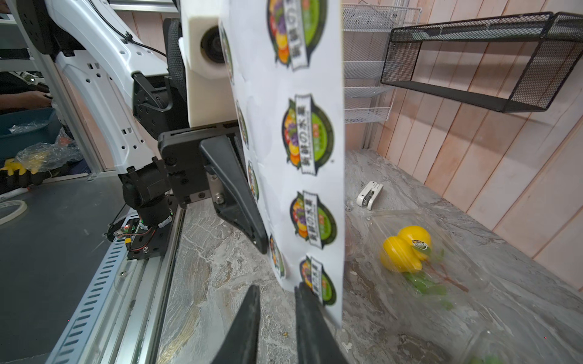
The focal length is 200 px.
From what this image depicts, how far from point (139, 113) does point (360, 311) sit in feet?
1.379

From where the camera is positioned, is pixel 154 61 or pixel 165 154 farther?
pixel 154 61

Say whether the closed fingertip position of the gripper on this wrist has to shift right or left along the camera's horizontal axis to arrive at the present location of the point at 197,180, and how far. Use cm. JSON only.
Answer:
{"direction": "left", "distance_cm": 6.9}

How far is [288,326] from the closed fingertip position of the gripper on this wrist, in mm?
271

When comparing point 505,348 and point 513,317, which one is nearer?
point 505,348

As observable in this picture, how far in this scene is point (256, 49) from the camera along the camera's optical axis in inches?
2.70

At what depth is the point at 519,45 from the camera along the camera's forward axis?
16.73 inches

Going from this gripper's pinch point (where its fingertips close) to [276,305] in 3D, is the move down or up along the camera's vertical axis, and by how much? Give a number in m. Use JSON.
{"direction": "down", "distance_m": 0.145}

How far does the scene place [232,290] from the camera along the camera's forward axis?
0.361 meters

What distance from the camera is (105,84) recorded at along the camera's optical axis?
13.66 inches

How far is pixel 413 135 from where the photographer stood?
69.5cm

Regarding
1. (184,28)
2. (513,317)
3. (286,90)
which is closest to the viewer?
(286,90)

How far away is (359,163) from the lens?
0.757m

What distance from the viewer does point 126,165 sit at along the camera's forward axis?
1.258ft

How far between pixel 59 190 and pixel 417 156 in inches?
44.37

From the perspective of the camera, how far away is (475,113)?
0.517m

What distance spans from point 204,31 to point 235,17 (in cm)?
3.7

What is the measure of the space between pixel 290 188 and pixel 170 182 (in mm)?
123

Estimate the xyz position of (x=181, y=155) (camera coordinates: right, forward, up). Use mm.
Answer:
(-74, 153, 17)

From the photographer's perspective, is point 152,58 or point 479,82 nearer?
point 152,58

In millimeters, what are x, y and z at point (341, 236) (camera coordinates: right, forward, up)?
(22, 72, -19)

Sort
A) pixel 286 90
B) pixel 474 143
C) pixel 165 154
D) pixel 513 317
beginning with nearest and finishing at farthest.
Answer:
1. pixel 286 90
2. pixel 165 154
3. pixel 513 317
4. pixel 474 143

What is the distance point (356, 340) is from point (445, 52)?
69.7 cm

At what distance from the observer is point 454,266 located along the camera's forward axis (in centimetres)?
40.0

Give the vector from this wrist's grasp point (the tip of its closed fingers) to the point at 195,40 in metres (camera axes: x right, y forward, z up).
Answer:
(-0.042, 0.006, 0.115)

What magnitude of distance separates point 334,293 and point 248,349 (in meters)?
0.036

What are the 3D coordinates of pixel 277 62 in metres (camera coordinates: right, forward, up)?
(-0.001, 0.064, 0.034)
